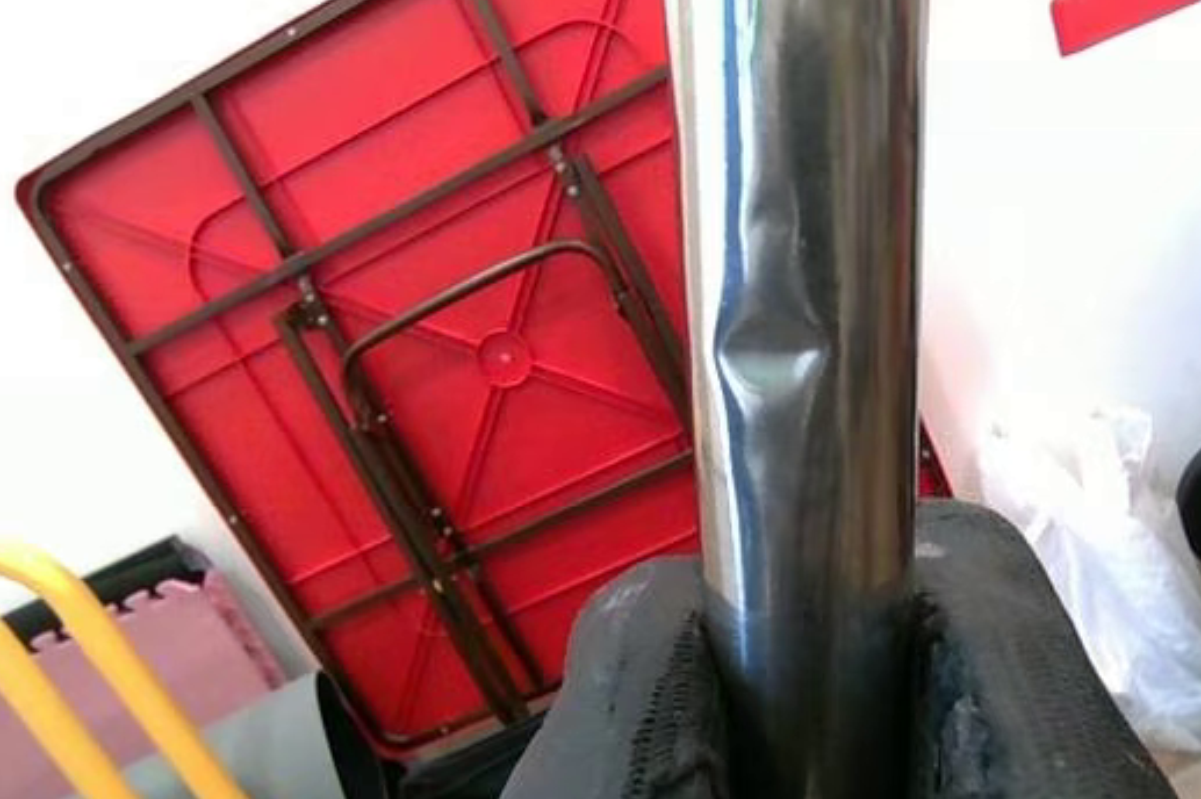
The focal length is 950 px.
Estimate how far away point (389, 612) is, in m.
1.225
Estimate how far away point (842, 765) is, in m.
0.075
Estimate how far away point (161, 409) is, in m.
1.145
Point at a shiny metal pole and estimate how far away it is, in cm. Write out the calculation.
Position in the image: (828, 574)
Opposite edges: (700, 469), (914, 469)
Span in the image = 914 - 700 = 214 px
Real span ≈ 1.6 cm
Depth = focal length · real span / span in the image = 950 · 1.6 / 214 = 7.1 cm
